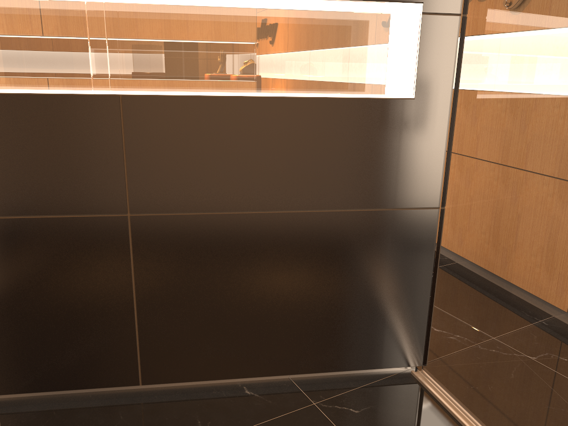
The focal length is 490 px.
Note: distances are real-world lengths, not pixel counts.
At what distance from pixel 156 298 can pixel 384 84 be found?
1437 millimetres

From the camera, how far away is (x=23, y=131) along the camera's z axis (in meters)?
2.03

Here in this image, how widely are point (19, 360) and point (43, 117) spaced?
1144 mm

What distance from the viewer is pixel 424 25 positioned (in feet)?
7.03

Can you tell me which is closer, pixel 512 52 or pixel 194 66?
pixel 512 52

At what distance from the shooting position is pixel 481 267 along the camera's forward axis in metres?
2.14

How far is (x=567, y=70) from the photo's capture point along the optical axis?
1.67 meters

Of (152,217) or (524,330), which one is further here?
(152,217)

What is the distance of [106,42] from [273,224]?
1.04 metres

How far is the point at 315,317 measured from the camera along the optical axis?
2.46m

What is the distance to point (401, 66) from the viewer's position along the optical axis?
7.16 ft

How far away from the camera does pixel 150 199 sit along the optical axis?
7.15 ft

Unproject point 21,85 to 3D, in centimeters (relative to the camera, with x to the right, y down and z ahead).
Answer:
(-106, -52, 198)

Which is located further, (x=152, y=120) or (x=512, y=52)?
(x=152, y=120)

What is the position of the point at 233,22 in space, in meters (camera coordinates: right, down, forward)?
(-0.21, -0.79, 2.03)

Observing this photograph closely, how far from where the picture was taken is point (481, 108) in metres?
2.07

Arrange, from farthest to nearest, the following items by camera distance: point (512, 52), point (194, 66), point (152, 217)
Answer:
point (152, 217) > point (194, 66) > point (512, 52)

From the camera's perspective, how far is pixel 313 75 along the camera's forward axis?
214 centimetres

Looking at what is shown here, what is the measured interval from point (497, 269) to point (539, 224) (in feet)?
0.98

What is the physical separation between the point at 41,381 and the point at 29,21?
161cm

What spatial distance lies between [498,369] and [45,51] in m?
2.28

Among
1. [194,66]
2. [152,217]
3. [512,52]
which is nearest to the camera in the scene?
[512,52]

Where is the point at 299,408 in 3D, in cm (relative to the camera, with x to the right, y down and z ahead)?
(8, 94, 237)
